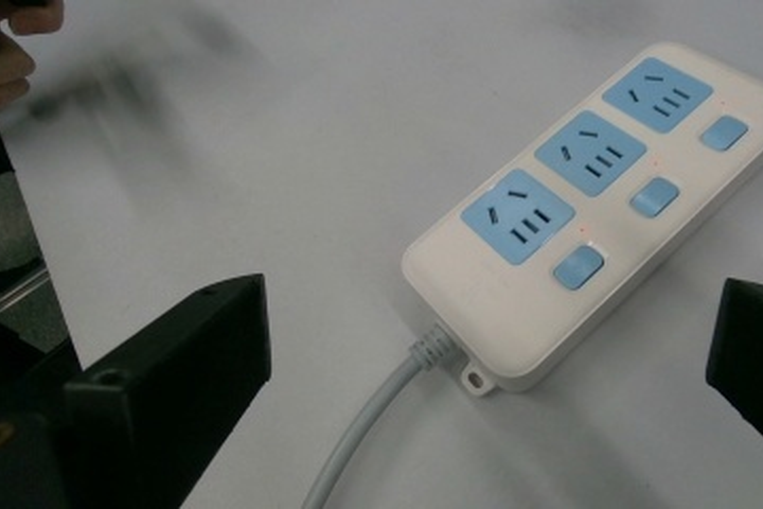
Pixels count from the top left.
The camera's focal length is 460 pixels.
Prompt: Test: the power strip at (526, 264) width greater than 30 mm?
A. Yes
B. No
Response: A

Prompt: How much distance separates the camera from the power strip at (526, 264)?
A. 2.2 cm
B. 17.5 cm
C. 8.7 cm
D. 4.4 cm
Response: B

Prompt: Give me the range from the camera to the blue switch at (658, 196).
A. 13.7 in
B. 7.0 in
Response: B

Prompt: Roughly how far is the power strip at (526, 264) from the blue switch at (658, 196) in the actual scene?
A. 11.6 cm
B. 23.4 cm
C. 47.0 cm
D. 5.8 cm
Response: D

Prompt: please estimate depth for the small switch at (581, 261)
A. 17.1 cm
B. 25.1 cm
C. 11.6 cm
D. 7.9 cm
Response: A

